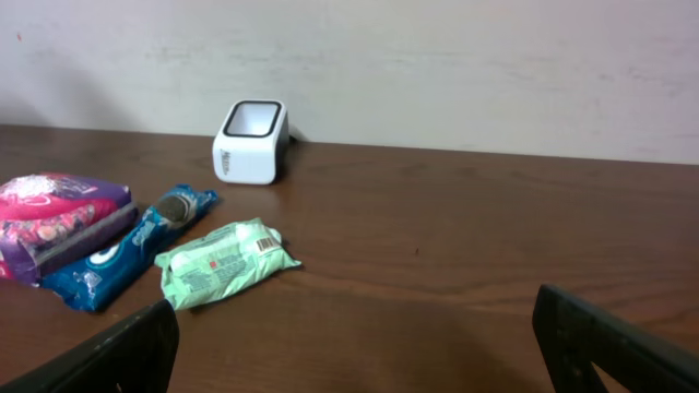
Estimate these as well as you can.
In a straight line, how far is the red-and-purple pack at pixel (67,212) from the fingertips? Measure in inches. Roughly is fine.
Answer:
14 inches
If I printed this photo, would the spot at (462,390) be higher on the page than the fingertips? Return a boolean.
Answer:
false
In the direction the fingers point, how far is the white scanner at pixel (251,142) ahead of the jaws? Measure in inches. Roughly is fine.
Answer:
15 inches
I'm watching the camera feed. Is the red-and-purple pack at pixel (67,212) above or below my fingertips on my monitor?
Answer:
above
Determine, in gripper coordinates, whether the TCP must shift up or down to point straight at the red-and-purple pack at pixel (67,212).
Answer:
down
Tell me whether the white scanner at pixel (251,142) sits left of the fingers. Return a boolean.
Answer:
true
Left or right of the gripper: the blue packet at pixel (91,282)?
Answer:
left
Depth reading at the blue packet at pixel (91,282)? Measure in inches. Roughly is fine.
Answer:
12 inches
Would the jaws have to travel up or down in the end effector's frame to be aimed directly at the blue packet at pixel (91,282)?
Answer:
down
